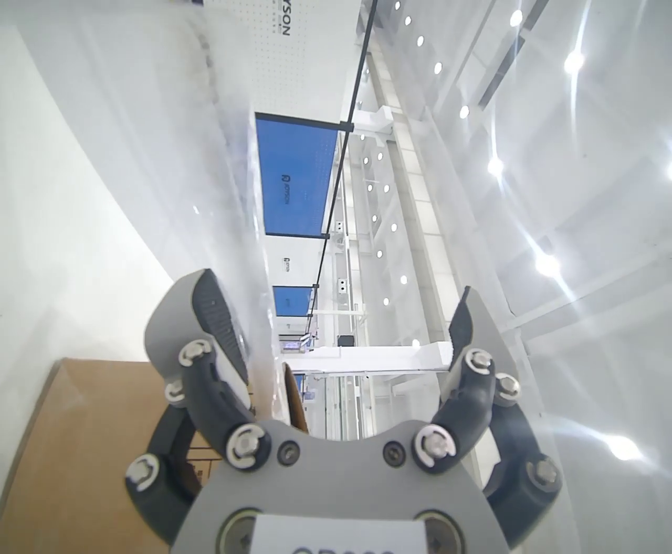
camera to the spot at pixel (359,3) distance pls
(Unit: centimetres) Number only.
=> 143
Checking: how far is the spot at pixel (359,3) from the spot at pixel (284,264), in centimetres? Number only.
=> 288
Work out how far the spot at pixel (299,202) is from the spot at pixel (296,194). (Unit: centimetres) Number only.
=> 10
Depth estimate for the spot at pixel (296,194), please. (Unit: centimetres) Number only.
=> 263
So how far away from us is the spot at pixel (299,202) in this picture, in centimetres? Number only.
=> 271
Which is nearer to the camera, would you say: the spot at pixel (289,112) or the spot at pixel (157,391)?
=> spot at pixel (157,391)
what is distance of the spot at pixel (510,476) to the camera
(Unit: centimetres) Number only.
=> 6
